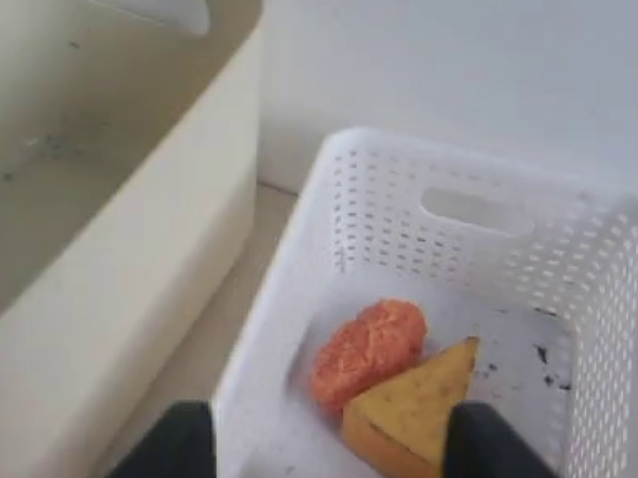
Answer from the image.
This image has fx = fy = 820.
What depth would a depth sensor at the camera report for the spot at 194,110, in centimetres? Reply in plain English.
About 29.5 centimeters from the camera.

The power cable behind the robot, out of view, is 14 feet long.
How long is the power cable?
The power cable is 14 feet long.

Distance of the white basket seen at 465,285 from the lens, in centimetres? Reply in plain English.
About 41.6 centimeters.

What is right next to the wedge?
A lumpy orange-red item is right next to the wedge.

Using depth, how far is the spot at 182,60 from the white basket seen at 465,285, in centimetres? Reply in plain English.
The distance is about 18.2 centimeters.

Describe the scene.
A white plastic basket with small holes in its sides holds a lumpy orange-red item and a yellow-orange wedge. A cream-coloured bin stands to its left, against a pale background. Dark, blurry gripper tips show at the bottom edge.

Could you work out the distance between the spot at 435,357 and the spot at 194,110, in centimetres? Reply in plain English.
It comes to 15.2 centimeters.

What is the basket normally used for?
It is normally used for holding and storing small items.

